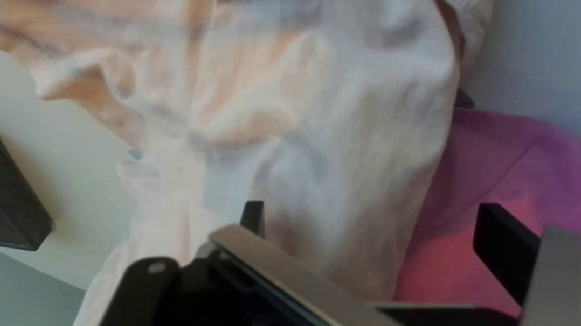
Question: camera to pixel column 566, row 78 distance pls
Use centimetres. Answer in a sentence.
Answer: Pixel column 566, row 78 has a depth from the camera of 18.0 centimetres.

Question: Depth estimate for pixel column 371, row 266, please. Use centimetres. Answer in a sentence.
Answer: The camera sees pixel column 371, row 266 at a depth of 16.2 centimetres.

Question: Report the depth value at pixel column 444, row 252. Use centimetres. Answer in a sentence.
Answer: In this image, the depth of pixel column 444, row 252 is roughly 19.8 centimetres.

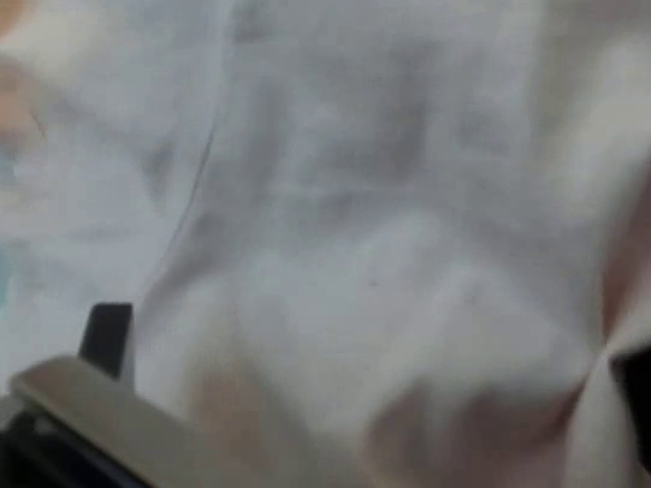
Question: camera to pixel column 549, row 213 distance pls
Use centimetres. Answer in a sentence.
Answer: Pixel column 549, row 213 has a depth from the camera of 14.1 centimetres.

Question: Depth estimate for pixel column 561, row 210, please. Use centimetres. Answer in a sentence.
Answer: The camera sees pixel column 561, row 210 at a depth of 14.1 centimetres.

Question: Report the depth value at pixel column 232, row 343. Use centimetres. Answer in a sentence.
Answer: In this image, the depth of pixel column 232, row 343 is roughly 16.8 centimetres.

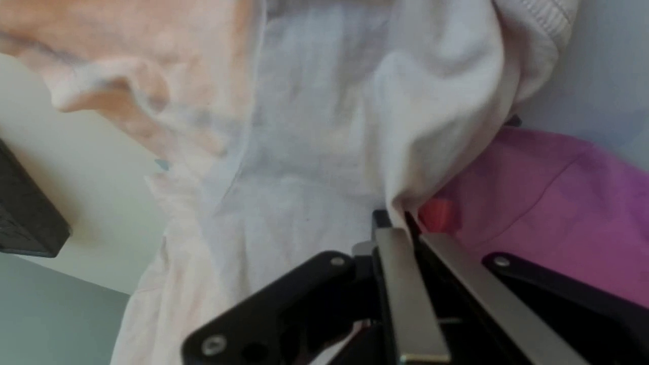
Question: camera to pixel column 246, row 331 distance pls
Use centimetres. Answer in a sentence.
Answer: Pixel column 246, row 331 has a depth from the camera of 8.4 centimetres.

Question: Depth estimate for pixel column 481, row 240, please. Use centimetres. Answer in a sentence.
Answer: The camera sees pixel column 481, row 240 at a depth of 19.7 centimetres.

Question: Report the depth value at pixel column 212, row 63. Use centimetres. Answer in a sentence.
Answer: In this image, the depth of pixel column 212, row 63 is roughly 16.4 centimetres.

